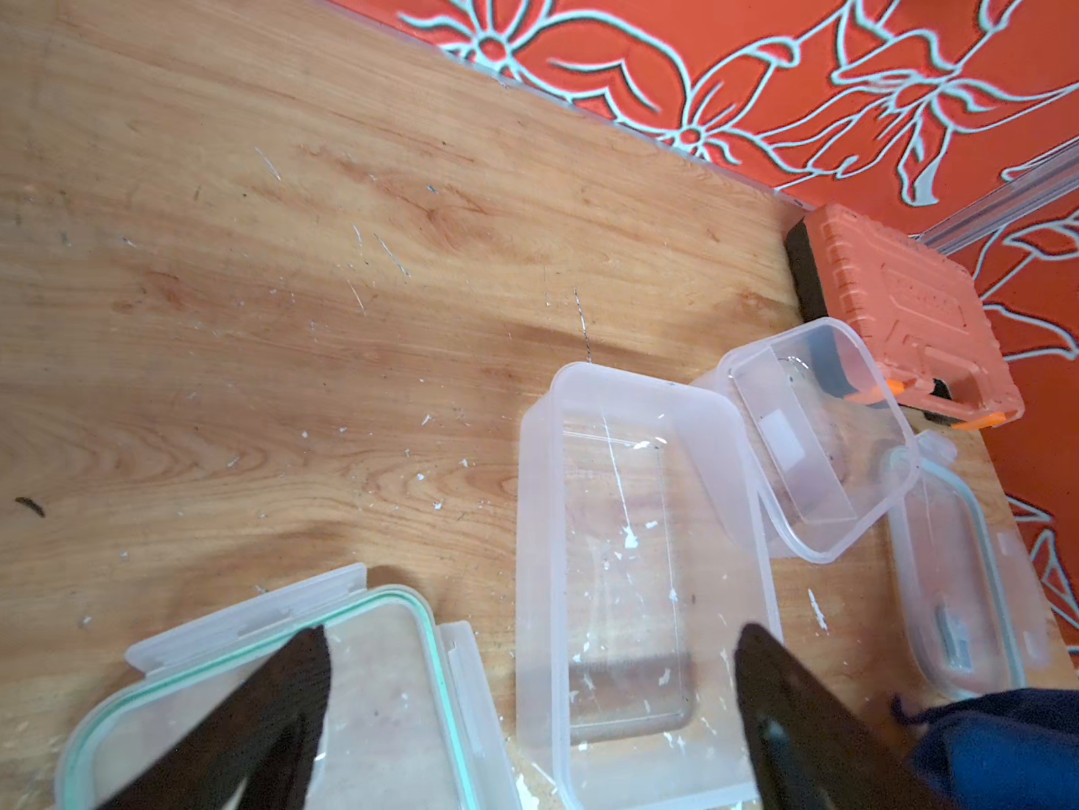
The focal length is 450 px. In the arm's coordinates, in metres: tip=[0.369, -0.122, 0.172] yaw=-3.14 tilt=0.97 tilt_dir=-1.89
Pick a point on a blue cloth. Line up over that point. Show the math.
Blue cloth: pixel (1025, 749)
Going straight down, the gripper lands at: (396, 629)
Error right in the picture ≈ 0.319 m
Error up in the picture ≈ -0.057 m
Picture right, in the arm's axes = (cos(yaw), sin(yaw)) = (cos(-3.14), sin(-3.14)) = (-1.000, -0.002)
Picture up, in the arm's axes = (-sin(yaw), cos(yaw)) = (0.002, -1.000)
Move = error right × picture right + error up × picture up = 0.319 × (-1.000, -0.002) + (-0.057) × (0.002, -1.000) = (-0.319, 0.056) m
New position = tip + move = (0.369, -0.122) + (-0.319, 0.056) = (0.050, -0.066) m
Length of the move = √((-0.319)² + 0.056²) = 0.324 m
Already lined up (within 0.02 m)? 0.324 ≥ 0.02, so no
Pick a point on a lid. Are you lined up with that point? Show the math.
Lid: pixel (413, 749)
Going straight down, the gripper lands at: (396, 629)
Error right in the picture ≈ 0.014 m
Error up in the picture ≈ -0.047 m
Picture right, in the arm's axes = (cos(yaw), sin(yaw)) = (cos(-3.14), sin(-3.14)) = (-1.000, -0.002)
Picture up, in the arm's axes = (-sin(yaw), cos(yaw)) = (0.002, -1.000)
Move = error right × picture right + error up × picture up = 0.014 × (-1.000, -0.002) + (-0.047) × (0.002, -1.000) = (-0.014, 0.047) m
New position = tip + move = (0.369, -0.122) + (-0.014, 0.047) = (0.355, -0.075) m
Length of the move = √((-0.014)² + 0.047²) = 0.049 m
Lined up (within 0.02 m)? 0.049 ≥ 0.02, so no
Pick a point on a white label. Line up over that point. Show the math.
White label: pixel (773, 426)
Going straight down, the gripper lands at: (396, 629)
Error right in the picture ≈ 0.305 m
Error up in the picture ≈ 0.146 m
Picture right, in the arm's axes = (cos(yaw), sin(yaw)) = (cos(-3.14), sin(-3.14)) = (-1.000, -0.002)
Picture up, in the arm's axes = (-sin(yaw), cos(yaw)) = (0.002, -1.000)
Move = error right × picture right + error up × picture up = 0.305 × (-1.000, -0.002) + 0.146 × (0.002, -1.000) = (-0.305, -0.147) m
New position = tip + move = (0.369, -0.122) + (-0.305, -0.147) = (0.064, -0.269) m
Length of the move = √((-0.305)² + (-0.147)²) = 0.339 m
Already lined up (within 0.02 m)? 0.339 ≥ 0.02, so no
